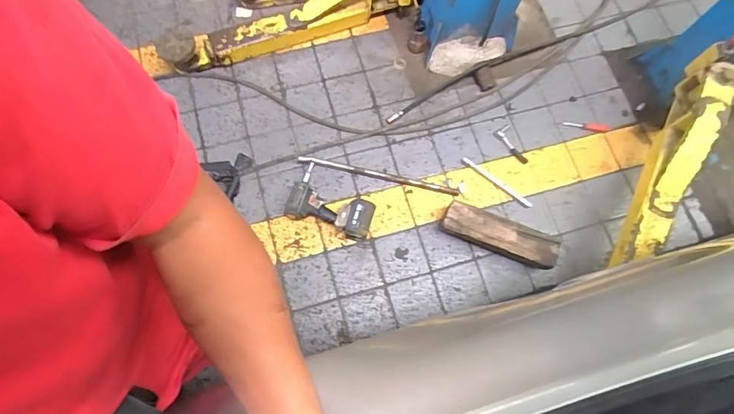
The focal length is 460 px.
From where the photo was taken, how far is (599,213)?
60.78 inches

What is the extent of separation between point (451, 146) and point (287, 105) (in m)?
0.608

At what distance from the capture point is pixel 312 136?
1.611 meters

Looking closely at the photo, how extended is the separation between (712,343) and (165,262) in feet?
1.764

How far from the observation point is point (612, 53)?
1.693 metres

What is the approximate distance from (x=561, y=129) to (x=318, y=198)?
0.894 m

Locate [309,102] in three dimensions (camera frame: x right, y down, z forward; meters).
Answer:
(-0.212, -0.384, 1.676)

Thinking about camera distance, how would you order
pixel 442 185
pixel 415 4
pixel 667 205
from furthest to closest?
pixel 415 4, pixel 442 185, pixel 667 205

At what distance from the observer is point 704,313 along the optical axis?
52.2cm

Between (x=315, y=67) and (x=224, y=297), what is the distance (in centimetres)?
148.1

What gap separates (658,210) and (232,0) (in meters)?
1.714

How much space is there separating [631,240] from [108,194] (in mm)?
1398

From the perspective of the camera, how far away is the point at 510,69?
1.674 m

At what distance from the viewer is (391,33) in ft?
5.780

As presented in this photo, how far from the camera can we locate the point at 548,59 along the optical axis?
1694mm

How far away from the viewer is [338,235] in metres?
1.500

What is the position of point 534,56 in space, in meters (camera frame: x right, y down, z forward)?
(0.615, -0.552, 1.685)

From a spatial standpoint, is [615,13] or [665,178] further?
[615,13]

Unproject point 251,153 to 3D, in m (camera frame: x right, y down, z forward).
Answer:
(-0.410, -0.189, 1.599)

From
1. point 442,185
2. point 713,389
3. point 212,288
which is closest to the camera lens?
point 212,288

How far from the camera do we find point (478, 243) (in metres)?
1.453

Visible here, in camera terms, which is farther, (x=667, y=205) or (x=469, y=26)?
(x=469, y=26)

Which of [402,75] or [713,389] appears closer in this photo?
[713,389]
